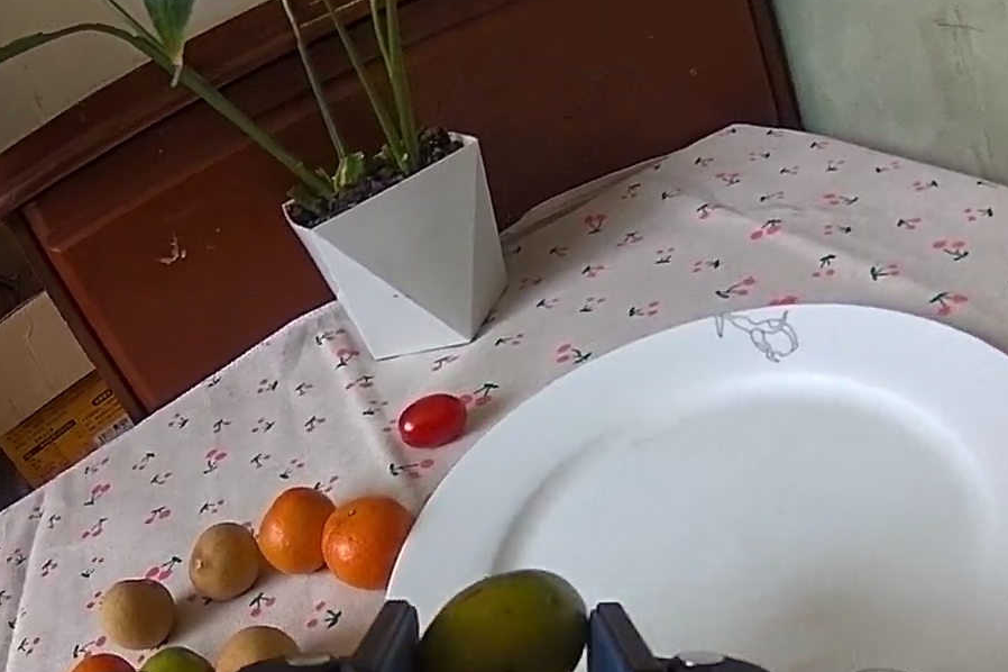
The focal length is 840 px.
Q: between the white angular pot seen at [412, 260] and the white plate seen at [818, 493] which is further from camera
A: The white angular pot, it's more distant.
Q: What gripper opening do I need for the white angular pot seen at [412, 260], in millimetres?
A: Close to 81 mm.
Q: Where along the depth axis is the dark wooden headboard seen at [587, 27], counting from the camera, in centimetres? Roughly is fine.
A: The depth is 43 cm.
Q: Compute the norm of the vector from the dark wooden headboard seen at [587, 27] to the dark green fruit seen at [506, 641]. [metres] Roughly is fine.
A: I get 0.40 m.
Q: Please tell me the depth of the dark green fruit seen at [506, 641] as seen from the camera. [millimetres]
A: It's about 129 mm away.
